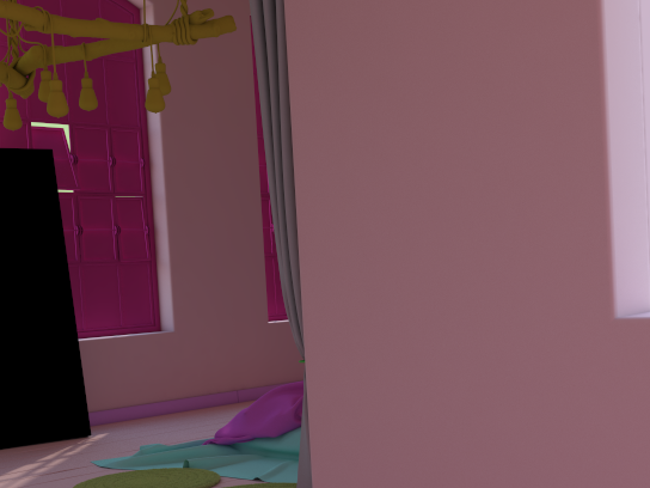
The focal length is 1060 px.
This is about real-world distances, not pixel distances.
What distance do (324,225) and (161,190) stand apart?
5.44 meters

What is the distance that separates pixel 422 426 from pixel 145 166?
241 inches

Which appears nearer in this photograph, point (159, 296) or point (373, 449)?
point (373, 449)

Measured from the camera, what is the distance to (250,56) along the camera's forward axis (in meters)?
10.1

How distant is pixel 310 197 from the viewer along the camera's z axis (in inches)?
165

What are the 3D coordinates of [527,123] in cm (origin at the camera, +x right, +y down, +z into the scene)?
(66, -39, 346)

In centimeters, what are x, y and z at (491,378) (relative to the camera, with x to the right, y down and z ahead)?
(57, 46, 357)

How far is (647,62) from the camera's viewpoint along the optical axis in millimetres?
3603

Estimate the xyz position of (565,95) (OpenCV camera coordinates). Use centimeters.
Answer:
(76, -47, 336)

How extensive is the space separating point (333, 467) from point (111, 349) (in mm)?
5054

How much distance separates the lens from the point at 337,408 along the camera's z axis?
411 centimetres

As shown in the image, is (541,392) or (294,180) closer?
(541,392)

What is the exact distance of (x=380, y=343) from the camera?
3.94 meters

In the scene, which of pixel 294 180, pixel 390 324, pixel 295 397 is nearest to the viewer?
pixel 390 324

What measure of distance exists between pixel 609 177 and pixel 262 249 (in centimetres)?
698

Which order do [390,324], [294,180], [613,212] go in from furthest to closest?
[294,180] > [390,324] > [613,212]

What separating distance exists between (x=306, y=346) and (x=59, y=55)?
2774mm

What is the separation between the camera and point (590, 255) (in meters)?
3.29

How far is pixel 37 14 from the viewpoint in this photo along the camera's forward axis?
5.19 m

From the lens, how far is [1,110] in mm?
8584

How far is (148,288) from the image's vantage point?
942 centimetres

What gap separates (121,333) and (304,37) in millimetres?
5458

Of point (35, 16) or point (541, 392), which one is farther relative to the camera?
point (35, 16)
